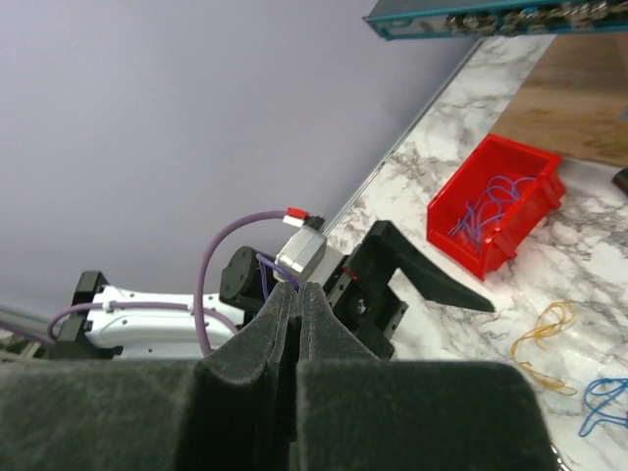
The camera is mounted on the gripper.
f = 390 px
In reality, the red plastic bin is 5 inches wide.
Along its longest axis, the red plastic bin measures 7 inches.
